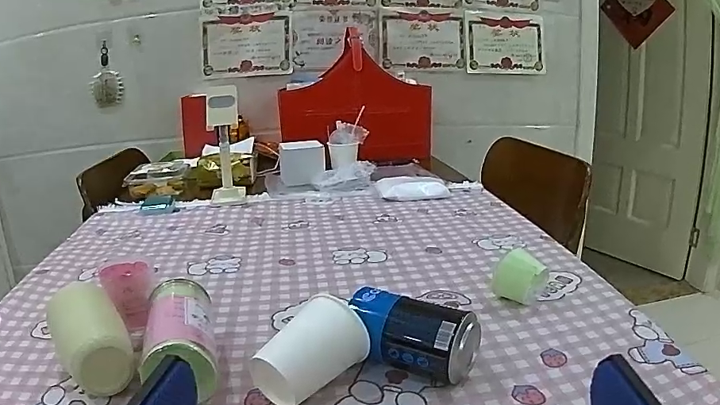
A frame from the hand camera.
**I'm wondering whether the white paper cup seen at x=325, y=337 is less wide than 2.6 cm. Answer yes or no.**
no

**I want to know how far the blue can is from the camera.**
~39.8 cm

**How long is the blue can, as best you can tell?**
~9.9 cm

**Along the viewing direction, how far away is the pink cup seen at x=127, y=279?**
~46.3 cm

